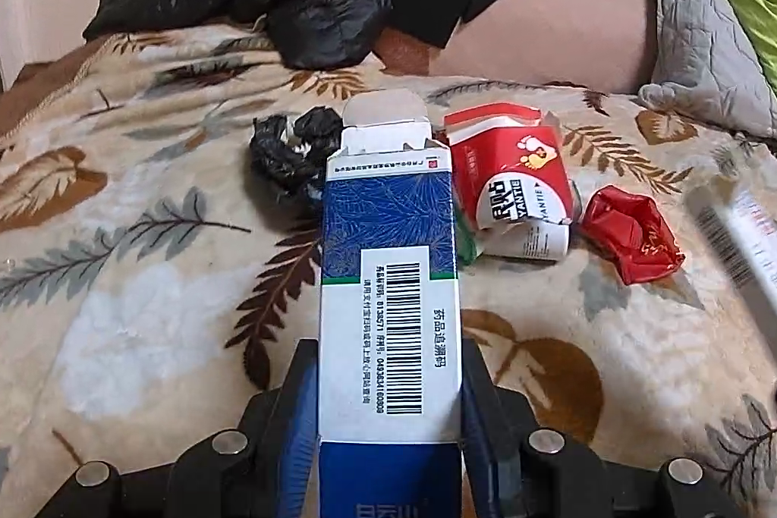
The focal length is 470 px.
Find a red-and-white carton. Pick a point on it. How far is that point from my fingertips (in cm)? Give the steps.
Where the fingertips would meet: at (388, 354), depth ≈ 13.1 cm
Red-and-white carton: at (513, 190), depth ≈ 26.3 cm
Ahead = object depth − fingertip depth = 26.3 − 13.1 = 13.2 cm
Right of the fingertips ≈ 7.2 cm
Down from the fingertips ≈ -5.9 cm
Straight-line distance = √(ahead² + right² + down²) = √(13.2² + 7.2² + (-5.9)²) = 16.2 cm
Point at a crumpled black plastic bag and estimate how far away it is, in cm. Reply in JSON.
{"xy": [285, 155], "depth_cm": 31.0}
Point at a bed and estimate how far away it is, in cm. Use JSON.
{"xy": [35, 274], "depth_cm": 24.4}
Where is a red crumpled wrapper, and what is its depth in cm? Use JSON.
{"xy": [634, 236], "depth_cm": 30.3}
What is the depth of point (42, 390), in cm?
17.6
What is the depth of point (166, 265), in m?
0.261
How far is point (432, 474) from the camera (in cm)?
9.3
